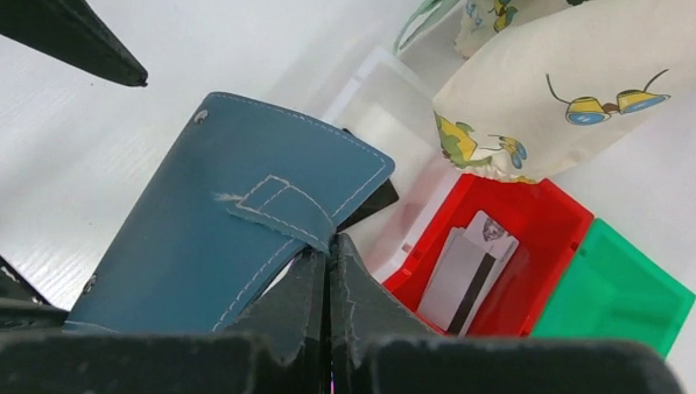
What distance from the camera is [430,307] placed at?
0.476 metres

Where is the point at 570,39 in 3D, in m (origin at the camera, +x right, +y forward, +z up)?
(0.102, 0.232, 0.073)

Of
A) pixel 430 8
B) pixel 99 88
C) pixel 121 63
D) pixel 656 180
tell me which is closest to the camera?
pixel 121 63

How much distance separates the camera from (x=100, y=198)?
1.397 ft

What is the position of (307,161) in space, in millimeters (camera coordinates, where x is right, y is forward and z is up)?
(-13, 156, 11)

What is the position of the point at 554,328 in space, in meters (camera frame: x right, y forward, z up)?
(0.205, 0.507, -0.130)

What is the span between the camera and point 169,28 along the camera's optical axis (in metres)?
0.452

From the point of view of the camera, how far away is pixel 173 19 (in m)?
0.453

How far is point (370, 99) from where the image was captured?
48.7cm

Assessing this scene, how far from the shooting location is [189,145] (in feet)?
0.556

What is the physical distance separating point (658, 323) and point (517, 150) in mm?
266

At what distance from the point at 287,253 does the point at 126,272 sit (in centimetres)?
5.1

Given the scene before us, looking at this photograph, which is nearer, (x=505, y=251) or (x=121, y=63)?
(x=121, y=63)

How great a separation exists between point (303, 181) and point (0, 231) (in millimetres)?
376

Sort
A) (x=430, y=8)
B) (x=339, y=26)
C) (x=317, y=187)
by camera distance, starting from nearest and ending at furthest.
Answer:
(x=317, y=187), (x=430, y=8), (x=339, y=26)

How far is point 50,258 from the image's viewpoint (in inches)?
16.25

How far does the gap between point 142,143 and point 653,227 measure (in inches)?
20.70

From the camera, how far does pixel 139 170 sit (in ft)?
1.427

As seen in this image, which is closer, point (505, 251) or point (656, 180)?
point (505, 251)

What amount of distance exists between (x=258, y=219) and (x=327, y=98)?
35.7 centimetres

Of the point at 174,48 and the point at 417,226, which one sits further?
the point at 174,48

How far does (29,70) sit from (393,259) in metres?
0.349

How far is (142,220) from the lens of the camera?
0.154 metres
